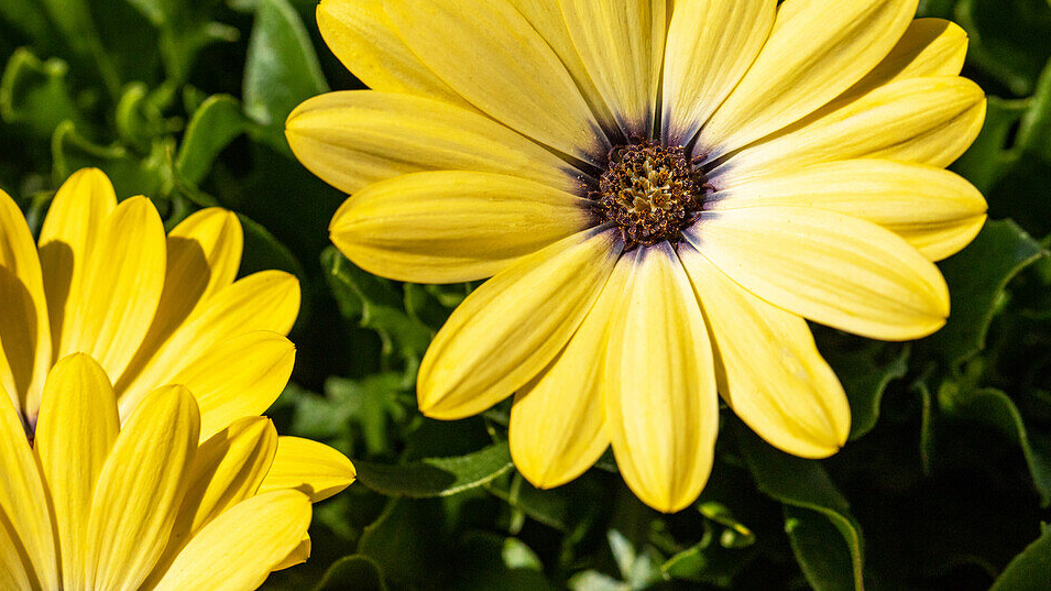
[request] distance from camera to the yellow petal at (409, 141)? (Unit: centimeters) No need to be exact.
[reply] About 15 centimeters from the camera.
